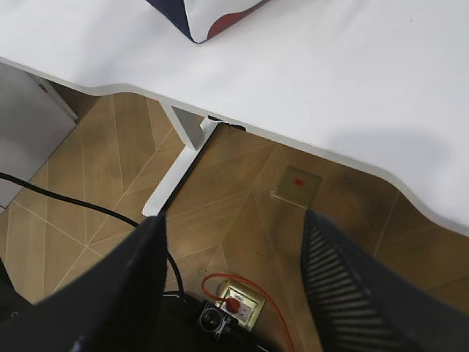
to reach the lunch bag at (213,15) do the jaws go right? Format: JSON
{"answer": false}

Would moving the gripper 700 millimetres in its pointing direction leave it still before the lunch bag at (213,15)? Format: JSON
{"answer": false}

